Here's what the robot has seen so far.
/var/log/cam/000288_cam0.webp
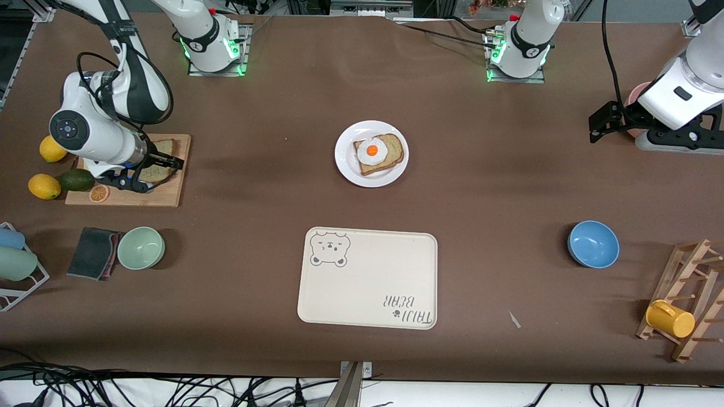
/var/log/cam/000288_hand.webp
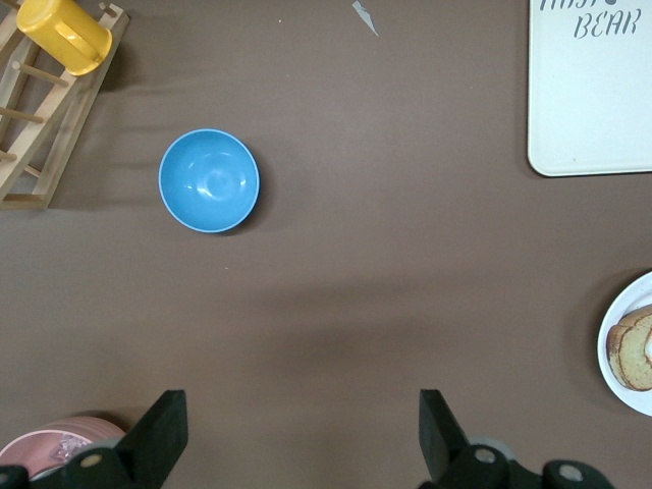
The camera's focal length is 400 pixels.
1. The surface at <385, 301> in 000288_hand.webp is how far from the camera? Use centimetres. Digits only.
58
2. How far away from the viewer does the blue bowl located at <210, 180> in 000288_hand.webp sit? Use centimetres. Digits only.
55
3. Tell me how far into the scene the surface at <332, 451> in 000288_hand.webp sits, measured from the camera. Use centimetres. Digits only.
61
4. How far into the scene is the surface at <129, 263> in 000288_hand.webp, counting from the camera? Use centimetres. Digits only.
59
